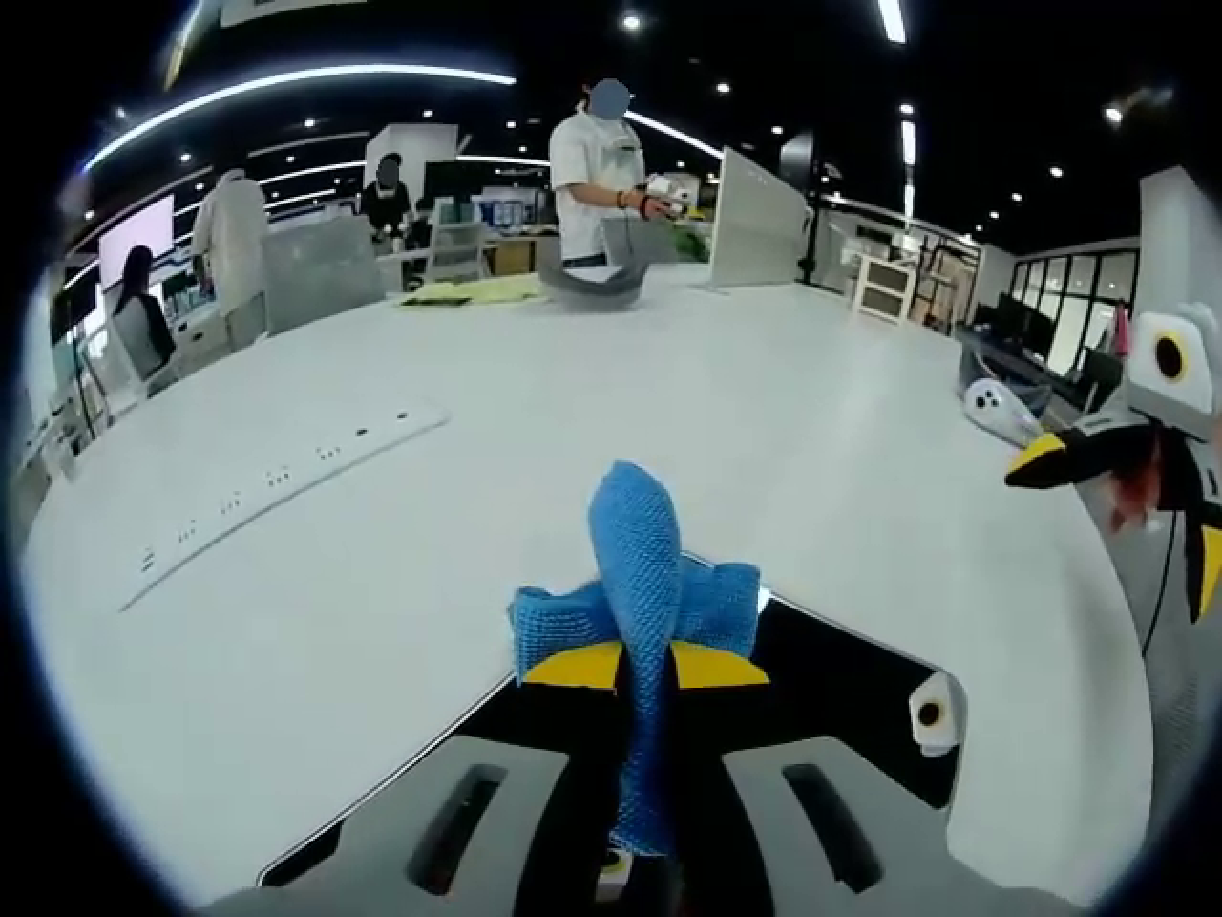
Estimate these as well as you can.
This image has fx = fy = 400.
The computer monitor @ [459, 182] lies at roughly 3128 mm from the camera.
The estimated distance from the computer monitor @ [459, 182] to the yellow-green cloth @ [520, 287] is 3854 mm.
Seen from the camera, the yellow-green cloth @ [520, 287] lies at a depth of 732 mm.
